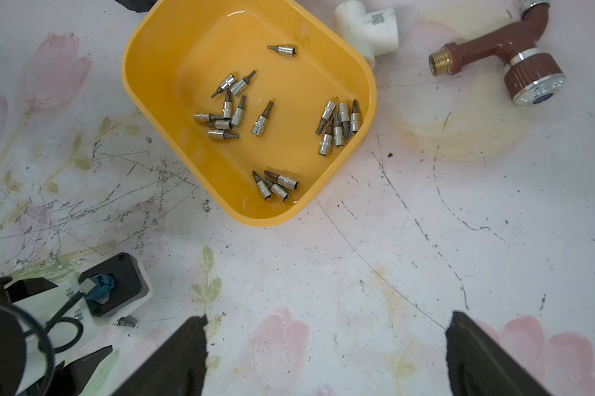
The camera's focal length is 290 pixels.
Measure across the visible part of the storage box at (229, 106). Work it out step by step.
Actual size: about 16.3 cm
Opposite edges: (183, 162), (309, 12)
Apparent size = sqrt((309 - 183)^2 + (162 - 12)^2) = 196 px
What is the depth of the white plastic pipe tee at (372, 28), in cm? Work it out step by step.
Actual size: about 6.6 cm
Opposite edges: (345, 1), (395, 51)
Apparent size = sqrt((395 - 345)^2 + (51 - 1)^2) = 71 px
Distance from the camera = focal length * actual size / apparent size = 290 * 6.6 / 71 = 27.0 cm
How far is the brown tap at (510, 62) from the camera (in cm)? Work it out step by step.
Actual size: about 7.2 cm
Opposite edges: (487, 33), (541, 101)
Apparent size = sqrt((541 - 487)^2 + (101 - 33)^2) = 87 px
Distance from the camera = focal length * actual size / apparent size = 290 * 7.2 / 87 = 24.0 cm
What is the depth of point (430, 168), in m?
0.272
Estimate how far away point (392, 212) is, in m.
0.273
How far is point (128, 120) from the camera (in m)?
0.356
